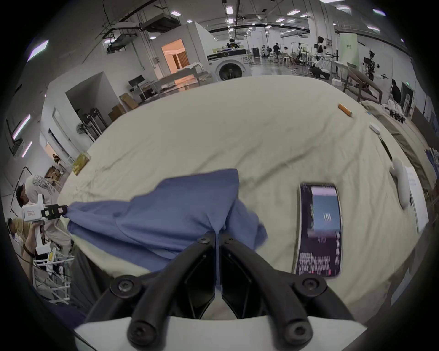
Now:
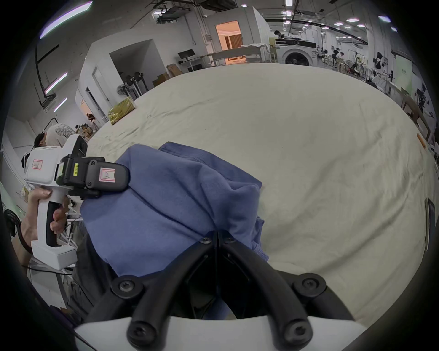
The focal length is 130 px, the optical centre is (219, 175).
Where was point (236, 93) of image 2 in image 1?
[138, 145]
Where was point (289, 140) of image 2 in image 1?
[142, 181]
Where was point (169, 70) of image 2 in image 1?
[122, 100]
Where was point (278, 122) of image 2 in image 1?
[143, 169]
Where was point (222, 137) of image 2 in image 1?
[120, 185]
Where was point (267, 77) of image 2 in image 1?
[166, 118]
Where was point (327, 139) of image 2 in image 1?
[162, 174]
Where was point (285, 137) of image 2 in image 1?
[141, 180]
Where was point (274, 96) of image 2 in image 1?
[154, 143]
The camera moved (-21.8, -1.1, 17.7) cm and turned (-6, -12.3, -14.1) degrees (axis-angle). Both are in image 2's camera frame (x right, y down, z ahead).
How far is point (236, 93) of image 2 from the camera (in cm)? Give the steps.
Match in image 1: (138, 145)
Lens distortion: too large to triangulate
Depth by eye ≈ 28.8 cm
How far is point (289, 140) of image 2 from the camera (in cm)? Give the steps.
Match in image 1: (142, 181)
Lens distortion: too large to triangulate
Depth by eye ≈ 15.3 cm
